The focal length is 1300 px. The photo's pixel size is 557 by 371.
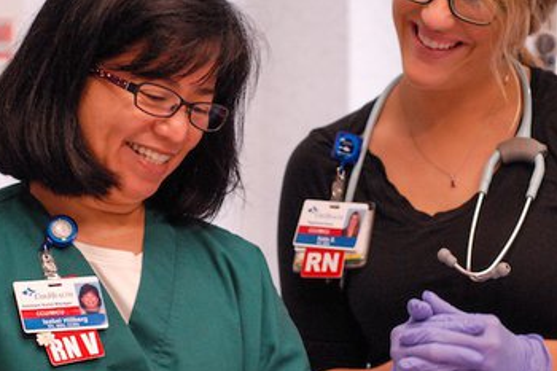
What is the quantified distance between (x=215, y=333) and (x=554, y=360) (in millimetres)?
454

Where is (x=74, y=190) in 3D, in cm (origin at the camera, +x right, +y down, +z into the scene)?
(-22, 1, 140)

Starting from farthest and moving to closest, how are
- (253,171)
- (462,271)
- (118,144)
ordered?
(253,171), (462,271), (118,144)

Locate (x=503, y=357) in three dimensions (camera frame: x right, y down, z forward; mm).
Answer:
(269, 205, 1559)

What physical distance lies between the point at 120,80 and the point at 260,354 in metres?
0.35

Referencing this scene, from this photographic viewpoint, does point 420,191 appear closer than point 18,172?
No

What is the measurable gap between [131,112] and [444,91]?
1.91 ft

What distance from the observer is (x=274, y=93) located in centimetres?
414

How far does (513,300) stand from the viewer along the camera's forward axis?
5.58 feet

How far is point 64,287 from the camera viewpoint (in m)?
1.36

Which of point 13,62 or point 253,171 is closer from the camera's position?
point 13,62

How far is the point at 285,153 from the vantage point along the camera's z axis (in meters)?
4.13

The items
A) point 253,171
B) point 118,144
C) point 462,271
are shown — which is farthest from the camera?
point 253,171

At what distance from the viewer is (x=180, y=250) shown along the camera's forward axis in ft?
4.93

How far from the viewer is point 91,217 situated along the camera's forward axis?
1456 mm

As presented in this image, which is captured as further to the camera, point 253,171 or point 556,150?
point 253,171

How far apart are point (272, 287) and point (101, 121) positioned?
288 millimetres

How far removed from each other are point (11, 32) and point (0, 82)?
138 cm

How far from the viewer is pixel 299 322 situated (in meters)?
1.82

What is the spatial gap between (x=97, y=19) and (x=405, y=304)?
61cm

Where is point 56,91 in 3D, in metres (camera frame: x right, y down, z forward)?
(-0.24, -0.10, 1.40)

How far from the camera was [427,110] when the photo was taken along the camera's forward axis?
1.84m

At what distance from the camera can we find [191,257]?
1.50 metres
